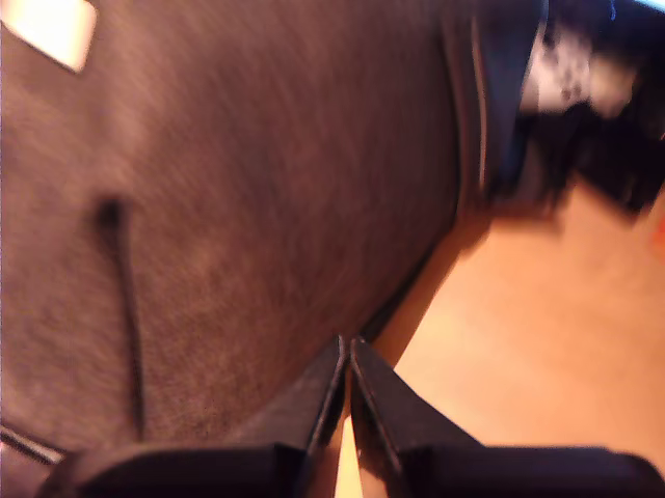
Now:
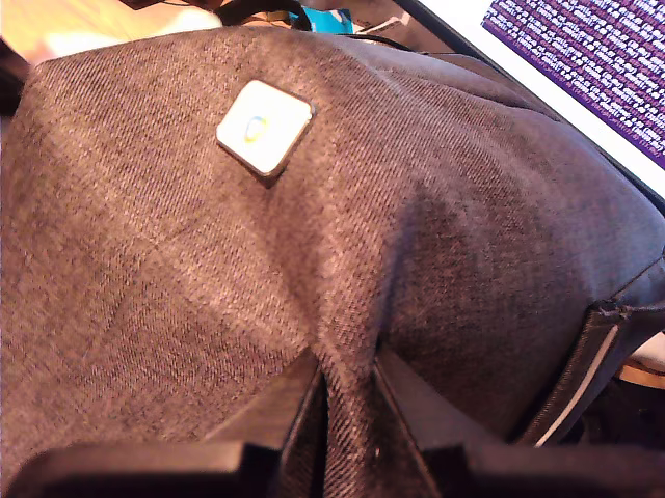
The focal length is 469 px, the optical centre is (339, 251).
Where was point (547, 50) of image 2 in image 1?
out of view
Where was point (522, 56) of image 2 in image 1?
out of view
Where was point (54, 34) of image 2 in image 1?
out of view
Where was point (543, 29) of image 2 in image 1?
out of view
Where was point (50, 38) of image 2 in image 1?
out of view
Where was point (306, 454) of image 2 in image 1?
on the gripper
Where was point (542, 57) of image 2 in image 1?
out of view
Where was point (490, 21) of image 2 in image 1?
out of view
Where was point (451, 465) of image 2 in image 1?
on the gripper
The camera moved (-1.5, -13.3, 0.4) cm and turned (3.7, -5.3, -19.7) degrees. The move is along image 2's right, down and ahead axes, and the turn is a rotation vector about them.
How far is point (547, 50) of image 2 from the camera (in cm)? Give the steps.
In image 1: out of view, so can't triangulate
Depth by eye ≈ 43.6 cm
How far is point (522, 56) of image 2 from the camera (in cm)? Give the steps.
In image 1: out of view, so can't triangulate
Depth by eye ≈ 45.4 cm
